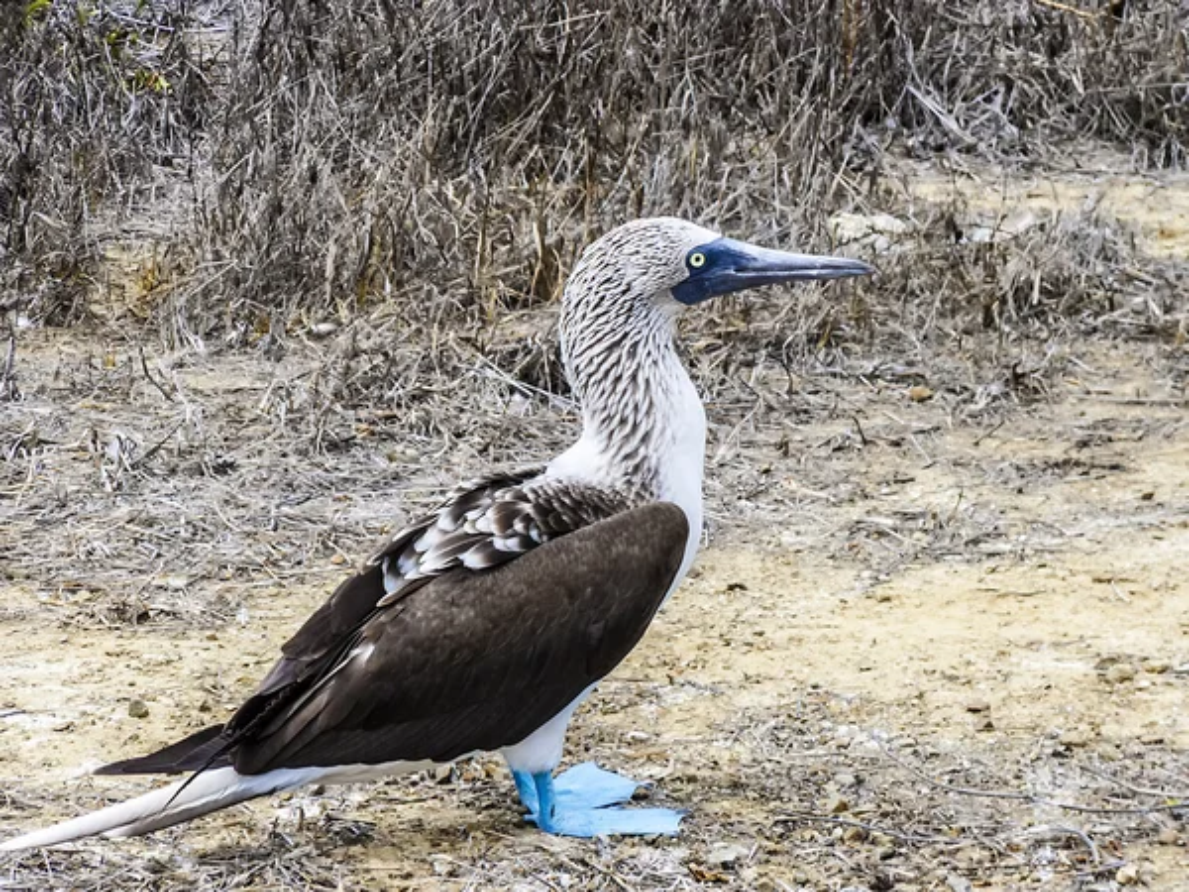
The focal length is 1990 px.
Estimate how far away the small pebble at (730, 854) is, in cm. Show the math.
Endpoints: (708, 852), (748, 855)
Physical size ≈ 7.7 cm
Size in the image = √((748 - 708)² + (855 - 852)²) = 40 px
Distance from the camera = focal length · physical size / size in the image = 1990 · 7.7 / 40 = 383.1 cm
